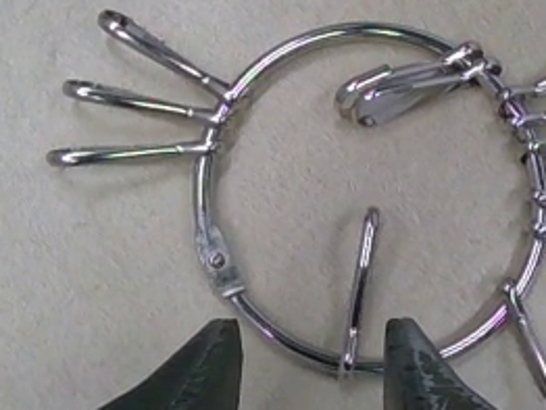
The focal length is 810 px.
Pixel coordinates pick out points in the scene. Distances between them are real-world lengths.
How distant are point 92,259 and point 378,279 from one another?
0.213ft

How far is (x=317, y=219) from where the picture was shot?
0.624 ft

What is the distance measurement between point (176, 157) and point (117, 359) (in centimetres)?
4.8

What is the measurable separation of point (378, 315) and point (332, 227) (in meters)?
0.023

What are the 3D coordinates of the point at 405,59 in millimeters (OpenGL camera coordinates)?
(33, 36, -199)

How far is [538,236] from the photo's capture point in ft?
0.611

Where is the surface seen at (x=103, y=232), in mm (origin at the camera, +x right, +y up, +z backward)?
(-38, -6, -189)

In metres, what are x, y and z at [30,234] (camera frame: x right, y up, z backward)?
(-0.054, -0.007, -0.189)

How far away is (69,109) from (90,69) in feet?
0.035

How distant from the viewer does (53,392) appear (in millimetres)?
182

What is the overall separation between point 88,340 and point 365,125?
0.080 m

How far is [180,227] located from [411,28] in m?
0.075

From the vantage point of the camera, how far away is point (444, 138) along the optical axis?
195mm

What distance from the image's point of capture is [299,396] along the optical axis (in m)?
0.182

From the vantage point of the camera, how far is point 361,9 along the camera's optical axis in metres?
0.201

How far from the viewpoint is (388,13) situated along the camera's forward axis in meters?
0.201

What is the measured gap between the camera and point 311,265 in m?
0.188

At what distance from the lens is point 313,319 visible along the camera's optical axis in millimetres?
185
